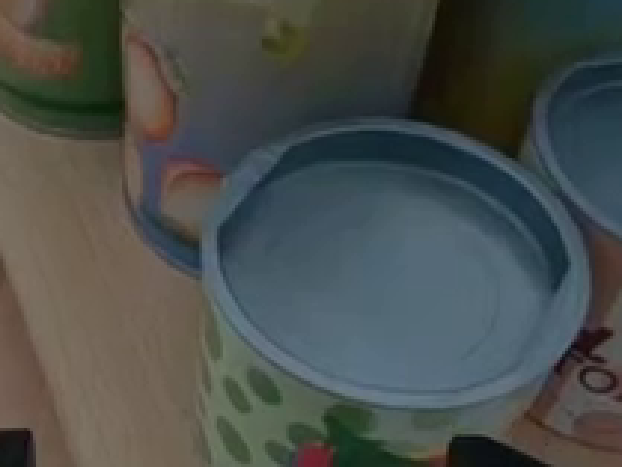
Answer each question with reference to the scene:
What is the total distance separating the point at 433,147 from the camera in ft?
0.62

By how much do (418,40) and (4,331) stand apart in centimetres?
14.4

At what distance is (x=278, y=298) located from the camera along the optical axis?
16.7cm

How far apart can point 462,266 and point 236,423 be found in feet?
0.16

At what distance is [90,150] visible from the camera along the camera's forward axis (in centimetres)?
25.6

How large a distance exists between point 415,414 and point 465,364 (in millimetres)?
16

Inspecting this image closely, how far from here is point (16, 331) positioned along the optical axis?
26.8 centimetres

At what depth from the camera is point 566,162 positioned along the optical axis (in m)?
0.19

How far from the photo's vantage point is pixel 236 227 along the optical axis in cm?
17.3

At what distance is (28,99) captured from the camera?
0.823ft

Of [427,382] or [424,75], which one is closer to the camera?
[427,382]

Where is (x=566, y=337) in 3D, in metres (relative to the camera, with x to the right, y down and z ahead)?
(0.040, 0.017, 0.161)

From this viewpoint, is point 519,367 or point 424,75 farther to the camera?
point 424,75

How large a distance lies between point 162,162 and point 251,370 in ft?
0.24

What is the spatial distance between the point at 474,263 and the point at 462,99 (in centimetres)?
6.4

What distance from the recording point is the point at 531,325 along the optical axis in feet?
0.55

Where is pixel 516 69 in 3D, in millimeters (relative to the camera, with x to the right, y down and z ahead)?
(43, -35, 220)

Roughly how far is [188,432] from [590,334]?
3.29 inches

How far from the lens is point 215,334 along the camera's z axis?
164mm

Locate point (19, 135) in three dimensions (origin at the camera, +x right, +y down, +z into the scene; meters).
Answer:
(-0.079, -0.027, 0.257)
